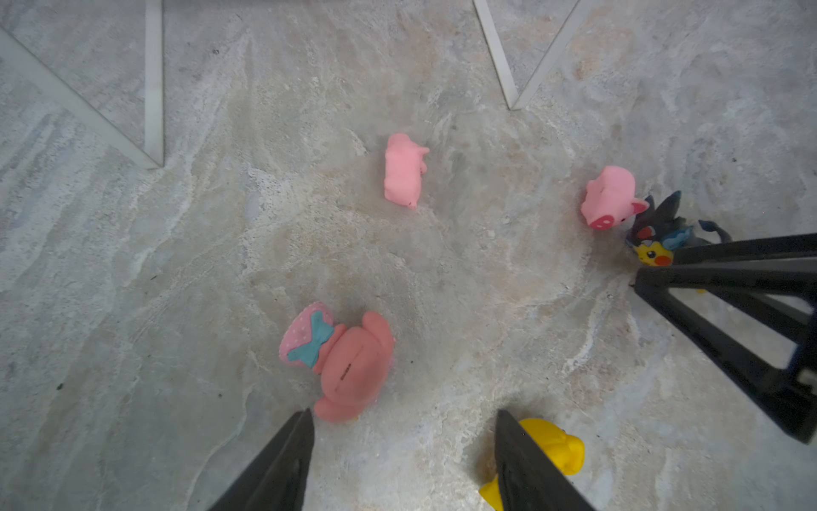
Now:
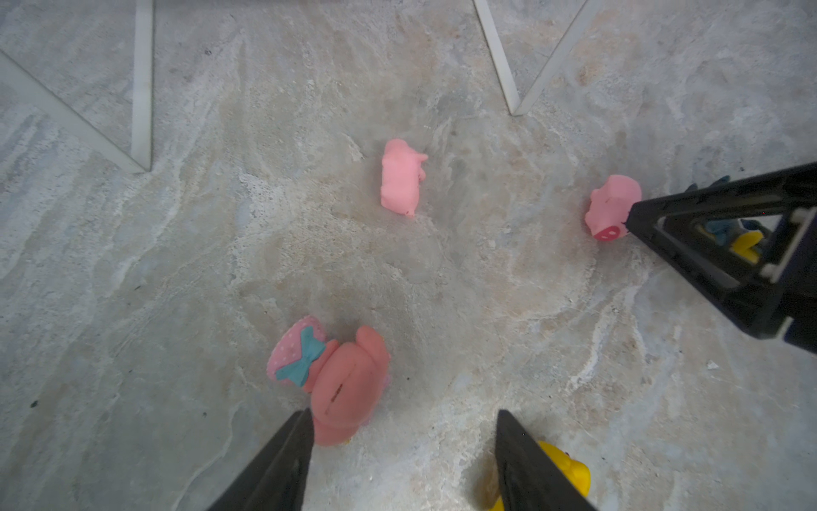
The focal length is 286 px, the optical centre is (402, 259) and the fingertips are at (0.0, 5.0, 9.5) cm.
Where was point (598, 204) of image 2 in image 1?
[593, 195]
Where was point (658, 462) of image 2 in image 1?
[651, 439]
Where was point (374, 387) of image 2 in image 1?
[379, 370]
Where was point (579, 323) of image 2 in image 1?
[575, 308]
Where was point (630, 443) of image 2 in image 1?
[624, 422]
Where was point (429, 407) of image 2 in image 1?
[432, 388]
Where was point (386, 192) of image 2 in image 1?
[389, 185]
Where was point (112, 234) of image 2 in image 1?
[128, 227]
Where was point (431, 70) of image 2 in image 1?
[431, 66]
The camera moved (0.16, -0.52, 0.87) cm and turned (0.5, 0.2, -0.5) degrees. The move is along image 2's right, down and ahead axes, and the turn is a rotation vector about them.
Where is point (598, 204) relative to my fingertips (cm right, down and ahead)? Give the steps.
Same point in image 1: (593, 195)
Lens distortion: small
Without the rotation = (593, 195) rotated by (-0.5, -0.2, 0.5) degrees = (592, 199)
Disparity in x = 592 - 598 = -6 px, too small to triangulate
Depth ~ 20.6 cm
Right of the camera ~ 14.2 cm
Down from the camera ~ -3.7 cm
From the fingertips = (right, down, depth) - fingertips = (14.2, -3.7, 20.6) - (0.0, 5.0, 9.5) = (14.2, -8.7, 11.1) cm
Is that point where the fingertips would close? no
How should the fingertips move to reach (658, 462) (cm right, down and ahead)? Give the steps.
Same point in image 1: (651, 439)
Lens distortion: small
Without the rotation = (651, 439) rotated by (-0.5, -0.2, 0.5) degrees = (649, 444)
Disparity in y = 444 - 462 = -18 px
Pixels from centre = 444 - 259 = 185 px
Depth = (focal length * move down - pixels from centre * move ahead) / disparity = (286 * (-0.52) - 185 * 0.87) / (-18) = (-148.72 - 160.95) / (-18) = -309.67 / (-18) = 17.2 cm
Right of the camera ~ 15.5 cm
Down from the camera ~ 11.4 cm
From the fingertips = (right, down, depth) - fingertips = (15.5, 11.4, 17.2) - (0.0, 5.0, 9.5) = (15.5, 6.4, 7.7) cm
Is that point where the fingertips would close? no
